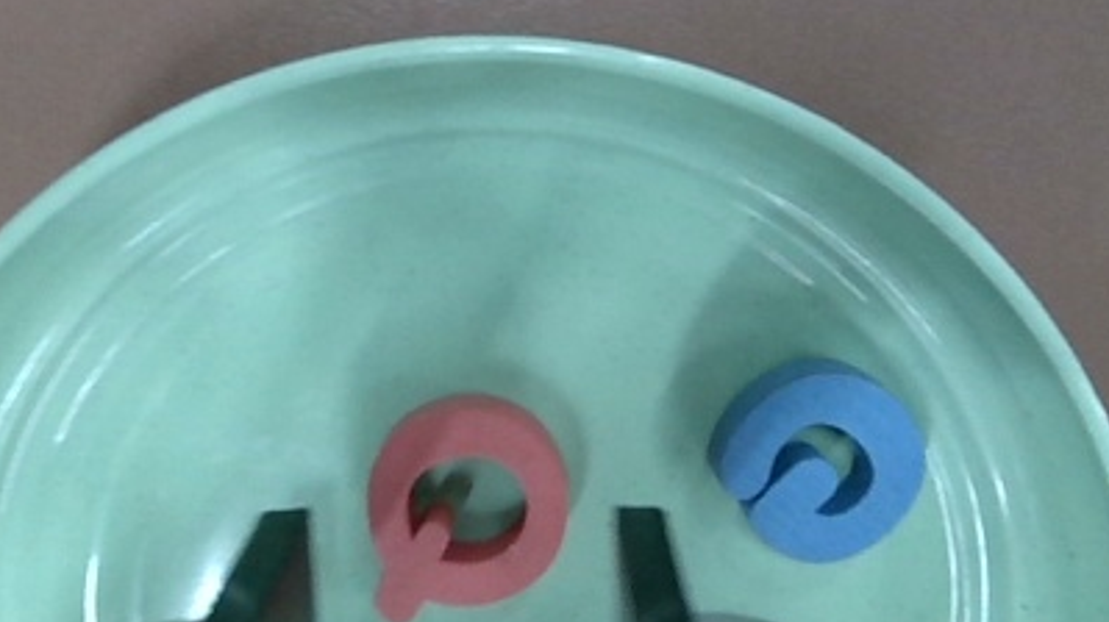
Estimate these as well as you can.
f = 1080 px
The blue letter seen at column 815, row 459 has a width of 3.0 cm.
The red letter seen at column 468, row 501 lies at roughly 17.8 cm from the camera.
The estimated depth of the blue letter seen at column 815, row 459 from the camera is 17.1 cm.
